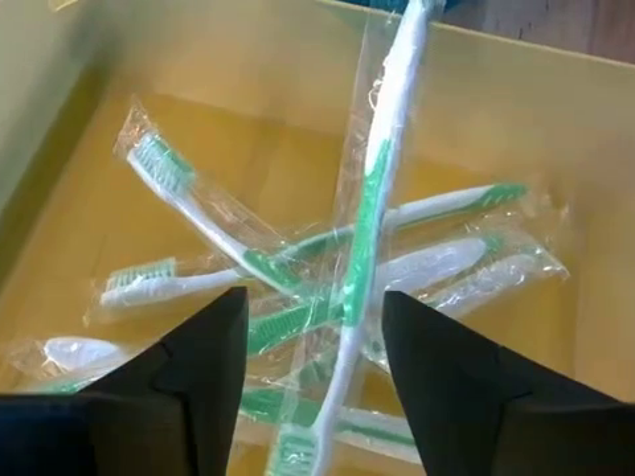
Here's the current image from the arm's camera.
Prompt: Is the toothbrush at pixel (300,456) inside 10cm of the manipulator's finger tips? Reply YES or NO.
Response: YES.

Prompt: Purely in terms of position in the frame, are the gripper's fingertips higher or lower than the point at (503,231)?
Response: Lower.

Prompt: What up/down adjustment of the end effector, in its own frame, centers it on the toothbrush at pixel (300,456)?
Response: 6.4cm down.

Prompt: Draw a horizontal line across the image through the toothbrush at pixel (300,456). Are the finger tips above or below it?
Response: Above.

